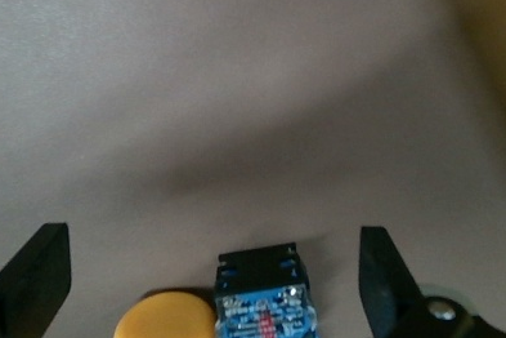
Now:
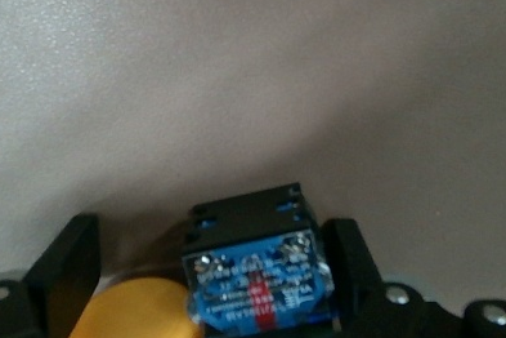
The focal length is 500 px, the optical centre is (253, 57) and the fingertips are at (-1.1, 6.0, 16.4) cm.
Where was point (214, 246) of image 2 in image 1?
[237, 292]
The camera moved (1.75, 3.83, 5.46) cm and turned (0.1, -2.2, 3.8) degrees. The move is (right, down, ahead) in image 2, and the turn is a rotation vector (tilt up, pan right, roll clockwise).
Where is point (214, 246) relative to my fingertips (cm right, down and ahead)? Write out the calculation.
In image 1: (237, 292)
Lens distortion: small
With the camera's turn undone = (237, 292) rotated by (-0.1, 2.2, -3.8) degrees = (272, 293)
Shift in x = 272 - 214 = 58 px
Pixels from centre = 272 - 253 = 19 px
Depth = (focal length * move right - pixels from centre * move ahead) / shift = (500 * 1.75 - 19 * 5.46) / 58 = (875 - 103.74) / 58 = 771.26 / 58 = 13.3 cm
Right of the camera = (x - centre x) * depth / focal length = (214 - 253) * 13.3 / 500 = -1.0 cm
Down from the camera = (y - centre y) * depth / focal length = (246 - 57) * 13.3 / 500 = 5.0 cm
Offset = (right, down, depth) - fingertips = (-1.0, 5.0, 13.3) - (-1.1, 6.0, 16.4) = (0.1, -1.0, -3.1) cm
Between the fingers? maybe
